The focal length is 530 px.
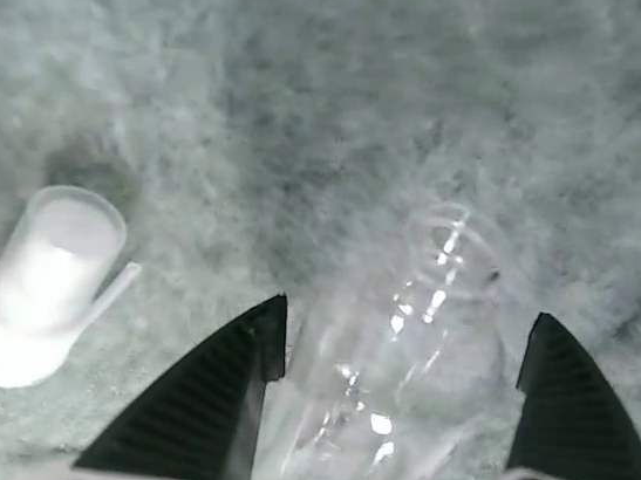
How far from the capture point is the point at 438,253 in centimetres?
12.0

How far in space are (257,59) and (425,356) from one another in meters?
0.090

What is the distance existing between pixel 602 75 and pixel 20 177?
0.114 m

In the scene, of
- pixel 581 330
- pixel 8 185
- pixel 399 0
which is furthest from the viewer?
pixel 581 330

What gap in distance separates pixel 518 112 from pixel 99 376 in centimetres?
12.6

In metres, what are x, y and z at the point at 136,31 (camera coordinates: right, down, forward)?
(-0.031, -0.035, 0.090)

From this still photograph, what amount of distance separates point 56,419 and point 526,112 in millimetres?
153

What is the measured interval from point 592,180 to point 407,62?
0.157ft

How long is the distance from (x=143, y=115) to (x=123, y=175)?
0.015m

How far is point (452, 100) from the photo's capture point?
0.318 feet

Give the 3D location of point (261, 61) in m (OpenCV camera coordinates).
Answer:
(-0.010, -0.032, 0.093)

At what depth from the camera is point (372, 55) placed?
0.302 ft

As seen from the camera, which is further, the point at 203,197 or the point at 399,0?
the point at 203,197

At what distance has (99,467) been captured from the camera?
8.3 cm

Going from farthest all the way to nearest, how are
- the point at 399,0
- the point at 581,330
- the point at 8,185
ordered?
the point at 581,330, the point at 8,185, the point at 399,0

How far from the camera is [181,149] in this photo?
0.104m

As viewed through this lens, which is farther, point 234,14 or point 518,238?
point 518,238

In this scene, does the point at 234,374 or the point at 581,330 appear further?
the point at 581,330

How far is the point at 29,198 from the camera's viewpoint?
0.368ft

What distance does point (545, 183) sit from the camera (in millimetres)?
108

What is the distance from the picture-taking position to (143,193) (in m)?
0.111

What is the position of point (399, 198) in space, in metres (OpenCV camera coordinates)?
(0.017, -0.009, 0.111)

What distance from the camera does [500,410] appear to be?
0.517 ft
